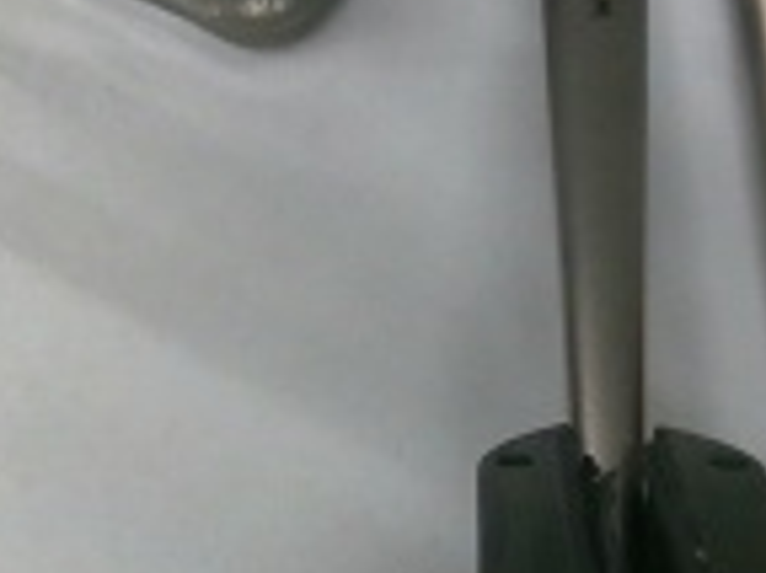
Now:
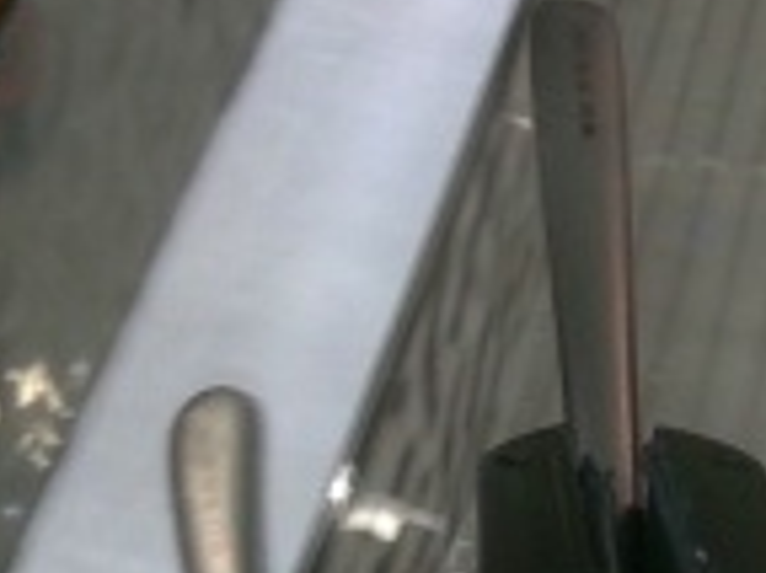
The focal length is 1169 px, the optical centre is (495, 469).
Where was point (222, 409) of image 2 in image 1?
out of view
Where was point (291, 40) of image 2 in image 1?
out of view
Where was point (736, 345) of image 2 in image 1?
out of view
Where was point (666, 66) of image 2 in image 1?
out of view
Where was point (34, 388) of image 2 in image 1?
out of view
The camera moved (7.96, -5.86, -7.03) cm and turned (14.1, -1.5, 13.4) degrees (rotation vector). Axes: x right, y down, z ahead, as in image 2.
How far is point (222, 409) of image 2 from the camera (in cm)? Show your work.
Match in image 1: out of view, so can't triangulate
Depth ~ 24.1 cm
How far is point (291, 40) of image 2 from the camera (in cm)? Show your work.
Match in image 1: out of view, so can't triangulate
Depth ~ 29.3 cm
